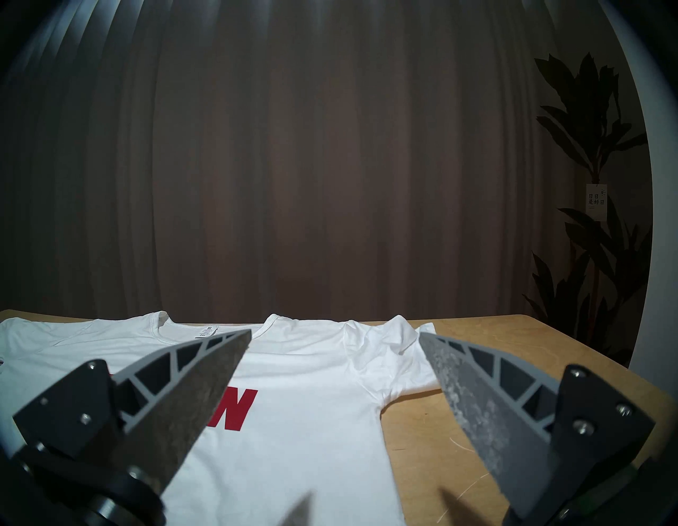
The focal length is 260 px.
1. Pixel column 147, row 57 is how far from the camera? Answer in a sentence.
That's 85.4cm.
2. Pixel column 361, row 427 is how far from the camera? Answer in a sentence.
That's 20.3cm.
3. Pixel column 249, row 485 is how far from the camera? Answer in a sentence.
That's 14.8cm.
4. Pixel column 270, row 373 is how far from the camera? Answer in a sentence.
That's 28.5cm.
